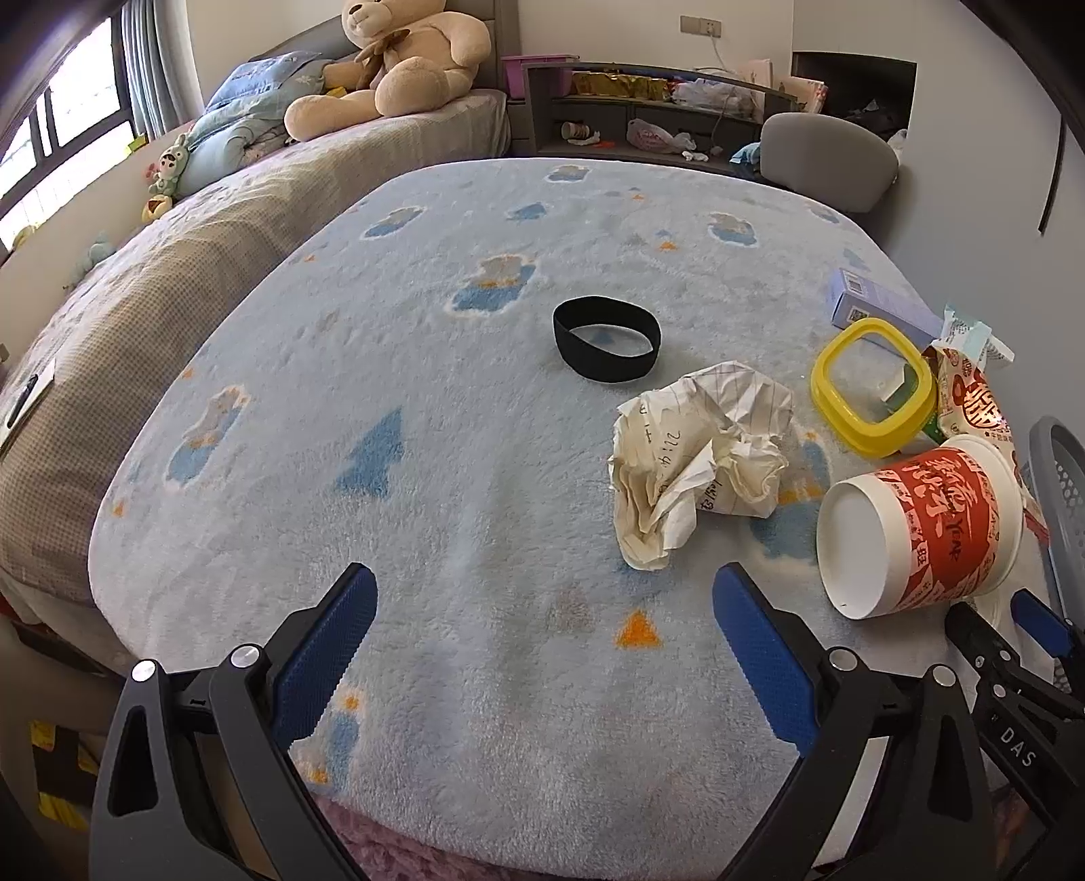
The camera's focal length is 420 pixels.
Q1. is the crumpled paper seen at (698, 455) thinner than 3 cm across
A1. No.

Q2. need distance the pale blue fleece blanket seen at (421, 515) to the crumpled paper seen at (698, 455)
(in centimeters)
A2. Approx. 11.4 cm.

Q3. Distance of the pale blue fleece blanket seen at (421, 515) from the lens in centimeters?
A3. Approx. 17.1 cm.

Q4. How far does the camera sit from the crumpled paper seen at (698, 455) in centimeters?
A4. Approx. 14.4 cm.

